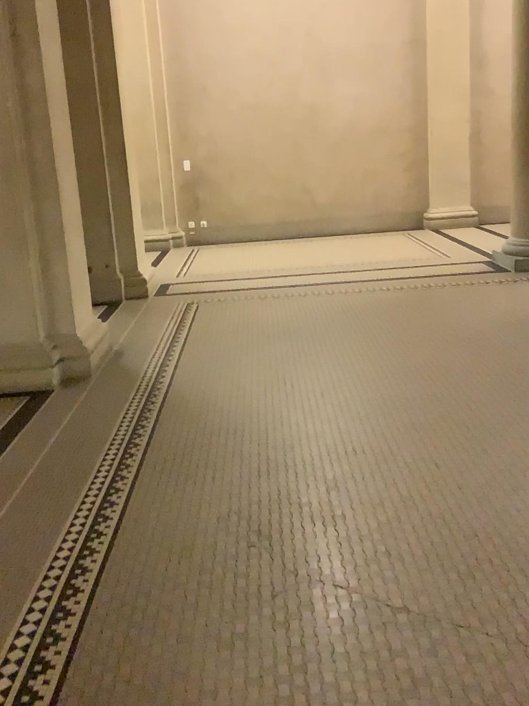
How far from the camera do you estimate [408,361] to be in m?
4.71

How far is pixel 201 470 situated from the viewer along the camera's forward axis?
3.39 meters

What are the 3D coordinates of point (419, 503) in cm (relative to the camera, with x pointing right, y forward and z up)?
(58, 297, -56)

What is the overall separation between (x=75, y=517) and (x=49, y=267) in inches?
88.2

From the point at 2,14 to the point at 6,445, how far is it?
8.26ft

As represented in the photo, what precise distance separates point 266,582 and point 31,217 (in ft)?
10.1

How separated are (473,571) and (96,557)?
126cm

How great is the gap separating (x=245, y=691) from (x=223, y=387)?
2.52m

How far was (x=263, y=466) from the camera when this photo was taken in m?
3.40

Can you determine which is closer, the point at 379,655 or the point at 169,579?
the point at 379,655

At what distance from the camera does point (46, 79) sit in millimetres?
4553

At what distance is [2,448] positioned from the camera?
12.4 feet

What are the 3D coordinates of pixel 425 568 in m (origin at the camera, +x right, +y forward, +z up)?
(0.52, 2.54, -0.69)

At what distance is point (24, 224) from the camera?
4.71 metres

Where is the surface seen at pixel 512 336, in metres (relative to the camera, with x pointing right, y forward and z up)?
(1.58, 4.95, 0.11)

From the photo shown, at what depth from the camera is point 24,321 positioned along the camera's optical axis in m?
4.81

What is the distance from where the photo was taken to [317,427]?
12.5 feet

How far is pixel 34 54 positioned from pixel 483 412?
3.29 meters

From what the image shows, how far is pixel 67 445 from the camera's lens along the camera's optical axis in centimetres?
375

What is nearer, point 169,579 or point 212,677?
point 212,677
